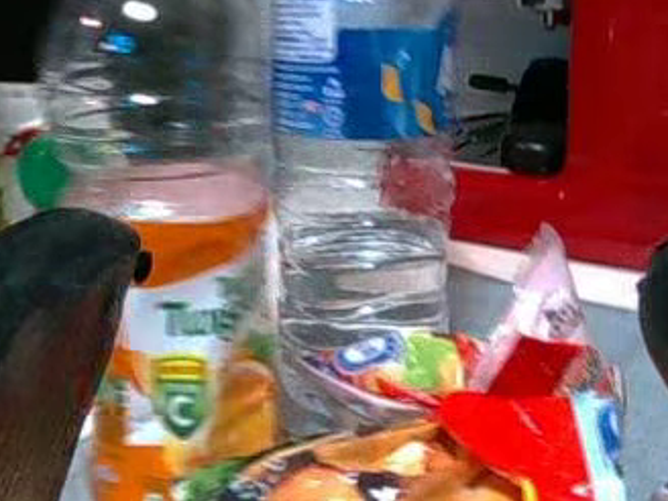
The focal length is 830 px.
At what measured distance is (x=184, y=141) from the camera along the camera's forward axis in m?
0.20

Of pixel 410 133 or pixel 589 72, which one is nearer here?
pixel 410 133

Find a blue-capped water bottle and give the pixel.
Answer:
[363,137]

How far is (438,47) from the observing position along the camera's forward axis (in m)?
0.25

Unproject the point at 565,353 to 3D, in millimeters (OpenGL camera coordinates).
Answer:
(51, -23, -186)

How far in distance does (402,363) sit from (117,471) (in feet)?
0.27

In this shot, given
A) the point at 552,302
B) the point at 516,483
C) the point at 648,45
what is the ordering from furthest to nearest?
the point at 648,45 > the point at 552,302 > the point at 516,483

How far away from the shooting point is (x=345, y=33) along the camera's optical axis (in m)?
0.24

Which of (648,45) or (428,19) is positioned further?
(648,45)

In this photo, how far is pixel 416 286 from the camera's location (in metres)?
0.26

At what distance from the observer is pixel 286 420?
24.8 cm

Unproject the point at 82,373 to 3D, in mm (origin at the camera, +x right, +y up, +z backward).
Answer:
(-26, -13, -87)

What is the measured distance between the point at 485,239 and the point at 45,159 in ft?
0.86

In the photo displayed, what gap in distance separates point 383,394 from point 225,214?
66mm

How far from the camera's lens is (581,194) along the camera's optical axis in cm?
43.5

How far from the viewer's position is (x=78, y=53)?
194 millimetres

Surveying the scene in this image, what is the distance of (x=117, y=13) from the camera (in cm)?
19.2

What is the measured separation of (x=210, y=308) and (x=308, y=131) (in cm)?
7.2
